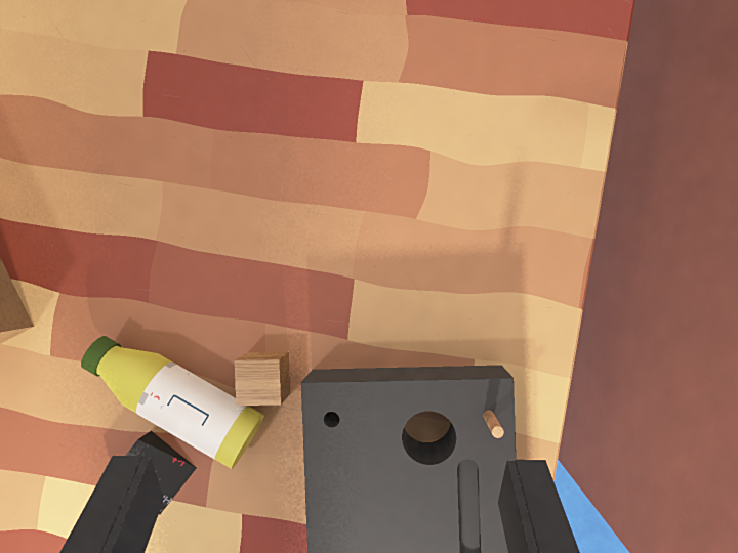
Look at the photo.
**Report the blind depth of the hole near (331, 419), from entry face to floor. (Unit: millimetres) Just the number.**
22

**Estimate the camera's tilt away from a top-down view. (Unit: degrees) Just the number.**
4

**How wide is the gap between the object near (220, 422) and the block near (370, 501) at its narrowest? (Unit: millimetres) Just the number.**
37

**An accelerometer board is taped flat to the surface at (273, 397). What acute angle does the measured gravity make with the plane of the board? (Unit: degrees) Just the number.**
90

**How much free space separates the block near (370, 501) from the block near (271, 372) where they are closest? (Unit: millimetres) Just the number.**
19

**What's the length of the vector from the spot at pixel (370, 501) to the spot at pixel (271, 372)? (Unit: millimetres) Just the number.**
121

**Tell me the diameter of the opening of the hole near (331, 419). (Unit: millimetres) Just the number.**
12

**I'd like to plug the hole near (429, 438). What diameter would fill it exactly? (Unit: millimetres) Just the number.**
40

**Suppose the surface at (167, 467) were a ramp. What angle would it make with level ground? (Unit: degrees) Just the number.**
25

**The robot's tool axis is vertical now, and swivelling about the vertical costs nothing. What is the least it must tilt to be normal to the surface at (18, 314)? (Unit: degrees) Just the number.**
90

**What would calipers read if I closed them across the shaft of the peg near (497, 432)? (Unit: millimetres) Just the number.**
8

